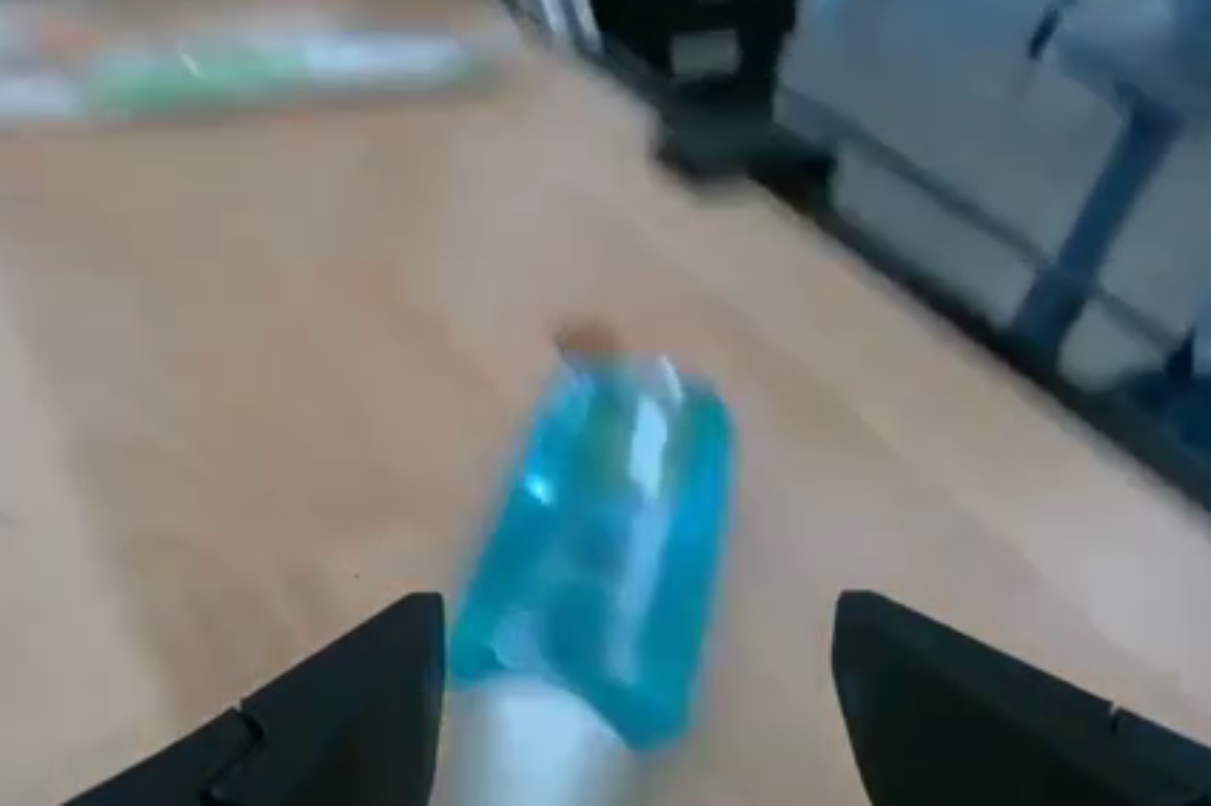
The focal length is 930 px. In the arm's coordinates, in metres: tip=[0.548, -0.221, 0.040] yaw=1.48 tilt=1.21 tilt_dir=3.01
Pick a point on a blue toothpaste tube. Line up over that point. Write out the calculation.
Blue toothpaste tube: at (588, 602)
Going straight down, the gripper lands at: (623, 664)
Error right in the picture ≈ -0.005 m
Error up in the picture ≈ 0.008 m
Picture right, in the arm's axes = (cos(yaw), sin(yaw)) = (cos(1.48), sin(1.48)) = (0.091, 0.996)
Picture up, in the arm's axes = (-sin(yaw), cos(yaw)) = (-0.996, 0.091)
Move = error right * picture right + error up * picture up = -0.005 * (0.091, 0.996) + 0.008 * (-0.996, 0.091) = (-0.008, -0.004) m
New position = tip + move = (0.548, -0.221) + (-0.008, -0.004) = (0.540, -0.225) m
Length of the move = sqrt((-0.008)^2 + (-0.004)^2) = 0.009 m
Lined up before the move (within 0.02 m)? 0.009 < 0.02, so yes
